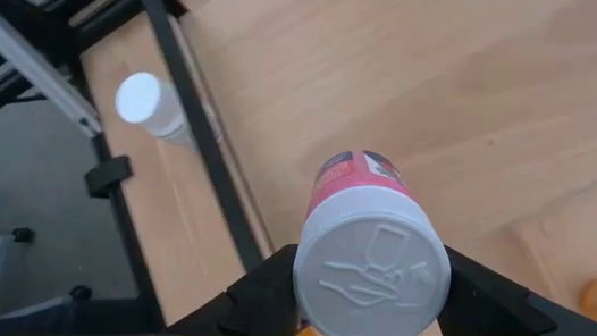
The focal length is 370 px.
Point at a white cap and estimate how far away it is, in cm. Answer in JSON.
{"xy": [371, 261], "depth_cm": 8.8}
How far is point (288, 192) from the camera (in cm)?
19.7
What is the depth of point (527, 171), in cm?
16.9
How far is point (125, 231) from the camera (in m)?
0.399
